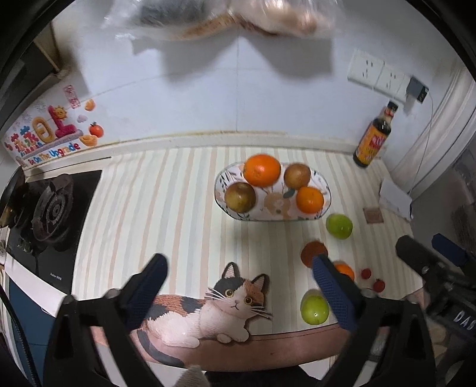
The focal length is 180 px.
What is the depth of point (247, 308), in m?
0.299
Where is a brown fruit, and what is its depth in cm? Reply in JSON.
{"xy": [240, 195], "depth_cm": 34.9}
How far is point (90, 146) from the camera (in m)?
0.451
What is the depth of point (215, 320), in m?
0.284
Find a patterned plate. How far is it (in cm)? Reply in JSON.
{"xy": [275, 200], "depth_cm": 40.7}
